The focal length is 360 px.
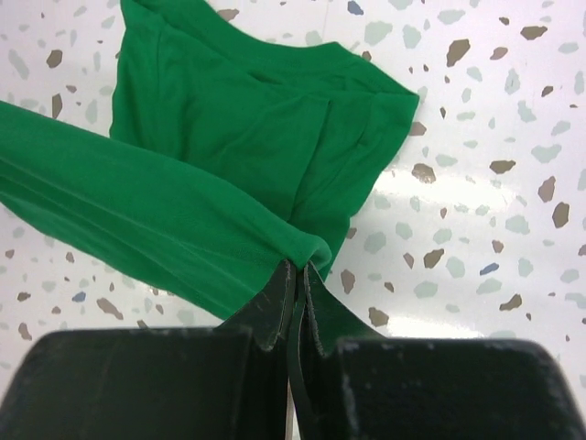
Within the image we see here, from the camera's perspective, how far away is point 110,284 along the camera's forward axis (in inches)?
13.53

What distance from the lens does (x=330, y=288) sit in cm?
31.6

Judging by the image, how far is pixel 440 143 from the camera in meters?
0.297

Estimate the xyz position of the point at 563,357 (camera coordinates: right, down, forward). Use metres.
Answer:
(0.217, 0.109, 0.293)

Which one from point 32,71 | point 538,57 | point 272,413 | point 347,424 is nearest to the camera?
point 347,424

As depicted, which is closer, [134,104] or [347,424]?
[347,424]

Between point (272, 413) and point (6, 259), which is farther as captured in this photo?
point (6, 259)

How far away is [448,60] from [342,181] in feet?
0.430

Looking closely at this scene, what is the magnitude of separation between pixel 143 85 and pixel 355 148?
195mm

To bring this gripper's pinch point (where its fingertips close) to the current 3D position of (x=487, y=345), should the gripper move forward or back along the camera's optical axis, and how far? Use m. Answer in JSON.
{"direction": "back", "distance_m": 0.117}

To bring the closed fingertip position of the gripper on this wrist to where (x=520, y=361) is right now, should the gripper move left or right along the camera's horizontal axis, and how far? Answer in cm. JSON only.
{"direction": "right", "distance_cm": 2.1}

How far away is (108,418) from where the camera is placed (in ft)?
0.095

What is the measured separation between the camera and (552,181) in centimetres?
28.7

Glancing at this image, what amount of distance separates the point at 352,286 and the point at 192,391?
29.1 cm

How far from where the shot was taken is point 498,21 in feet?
0.938

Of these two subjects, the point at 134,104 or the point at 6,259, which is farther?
the point at 6,259

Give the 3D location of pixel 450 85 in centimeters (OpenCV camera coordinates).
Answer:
(12.4, -11.5, 29.3)

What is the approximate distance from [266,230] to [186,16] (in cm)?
25.5

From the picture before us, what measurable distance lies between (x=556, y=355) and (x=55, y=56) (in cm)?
52.1

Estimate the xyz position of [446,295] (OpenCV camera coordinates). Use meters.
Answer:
(0.123, 0.059, 0.303)

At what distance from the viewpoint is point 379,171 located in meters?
0.298

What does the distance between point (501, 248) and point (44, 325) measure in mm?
433

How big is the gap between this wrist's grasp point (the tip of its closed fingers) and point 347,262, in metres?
0.169

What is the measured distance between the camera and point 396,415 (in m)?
0.029

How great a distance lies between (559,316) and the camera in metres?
0.292

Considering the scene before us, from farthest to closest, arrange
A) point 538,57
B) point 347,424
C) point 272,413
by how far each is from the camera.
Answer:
point 538,57 > point 272,413 > point 347,424

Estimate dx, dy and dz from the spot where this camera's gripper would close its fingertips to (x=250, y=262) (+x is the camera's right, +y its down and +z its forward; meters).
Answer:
(-0.022, -0.001, 0.017)
